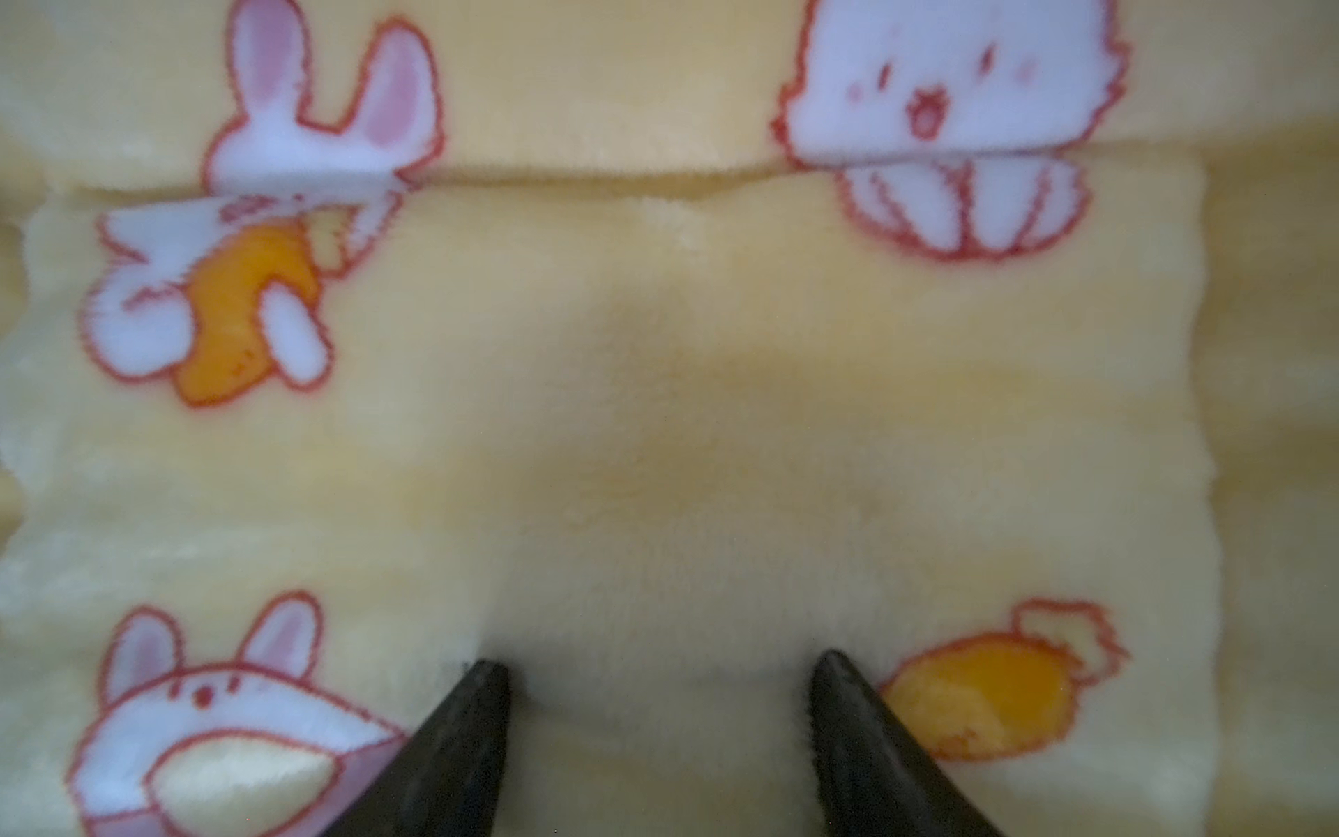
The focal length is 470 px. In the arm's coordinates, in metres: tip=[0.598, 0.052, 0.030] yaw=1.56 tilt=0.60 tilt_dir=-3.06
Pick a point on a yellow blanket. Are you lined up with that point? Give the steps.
Yellow blanket: at (653, 362)
Spot straight below the gripper: (665, 683)
Gap right in the image ≈ -0.003 m
Gap up in the image ≈ 0.060 m
Image right, in the arm's axes = (cos(yaw), sin(yaw)) = (cos(1.56), sin(1.56)) = (0.011, 1.000)
Image up, in the arm's axes = (-sin(yaw), cos(yaw)) = (-1.000, 0.011)
Move = gap right × image right + gap up × image up = -0.003 × (0.011, 1.000) + 0.060 × (-1.000, 0.011) = (-0.060, -0.002) m
New position = tip + move = (0.598, 0.052) + (-0.060, -0.002) = (0.538, 0.050) m
Length of the move = √((-0.060)² + (-0.002)²) = 0.060 m
Lined up (within 0.02 m)? 0.060 ≥ 0.02, so no
